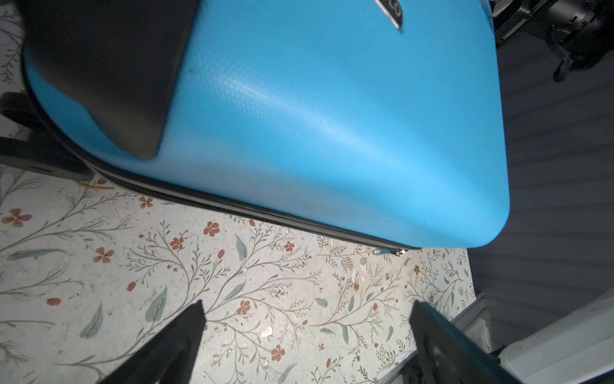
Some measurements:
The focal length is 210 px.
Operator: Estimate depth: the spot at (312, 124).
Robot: around 8.2cm
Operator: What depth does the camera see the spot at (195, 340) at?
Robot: around 8.9cm
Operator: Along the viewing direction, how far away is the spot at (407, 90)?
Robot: around 11.3cm
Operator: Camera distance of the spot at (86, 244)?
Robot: around 19.1cm
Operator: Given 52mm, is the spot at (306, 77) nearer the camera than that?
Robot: no
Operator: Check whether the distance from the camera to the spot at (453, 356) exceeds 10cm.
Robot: no
